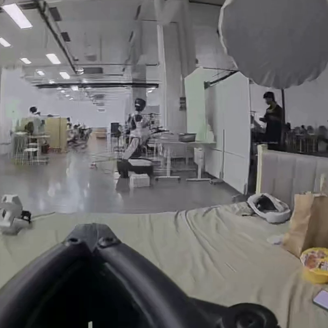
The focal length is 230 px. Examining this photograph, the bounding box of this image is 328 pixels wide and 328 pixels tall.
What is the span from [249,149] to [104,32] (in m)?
6.256

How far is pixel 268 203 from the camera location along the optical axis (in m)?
1.304

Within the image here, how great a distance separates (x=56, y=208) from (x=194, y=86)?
3.615m

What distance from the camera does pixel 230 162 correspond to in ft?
12.265

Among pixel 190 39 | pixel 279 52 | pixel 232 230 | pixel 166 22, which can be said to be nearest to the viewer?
pixel 232 230

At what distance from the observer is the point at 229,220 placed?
1271mm

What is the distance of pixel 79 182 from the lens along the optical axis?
3.959 m

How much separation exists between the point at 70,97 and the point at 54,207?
483.6 cm

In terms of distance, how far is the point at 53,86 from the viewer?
6124 millimetres

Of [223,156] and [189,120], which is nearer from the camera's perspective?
[223,156]

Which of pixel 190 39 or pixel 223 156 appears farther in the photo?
pixel 190 39

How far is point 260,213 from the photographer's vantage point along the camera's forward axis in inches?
49.10

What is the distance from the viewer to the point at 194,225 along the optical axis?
3.976 ft

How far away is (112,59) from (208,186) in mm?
5294

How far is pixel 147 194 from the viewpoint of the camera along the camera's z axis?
3.490 metres

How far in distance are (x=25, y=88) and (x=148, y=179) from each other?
5103 millimetres

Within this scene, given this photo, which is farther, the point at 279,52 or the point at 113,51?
the point at 113,51

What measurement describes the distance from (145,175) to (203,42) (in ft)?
15.596

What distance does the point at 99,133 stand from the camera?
6.773 m

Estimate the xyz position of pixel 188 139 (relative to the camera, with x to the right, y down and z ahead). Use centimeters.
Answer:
(49.0, -46.9, 465.5)

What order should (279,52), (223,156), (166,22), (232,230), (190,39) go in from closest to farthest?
1. (232,230)
2. (279,52)
3. (223,156)
4. (166,22)
5. (190,39)

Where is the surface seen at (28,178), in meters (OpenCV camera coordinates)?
(-2.574, 0.351, 3.934)

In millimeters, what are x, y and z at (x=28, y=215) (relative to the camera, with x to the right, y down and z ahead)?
(-672, 290, 1033)
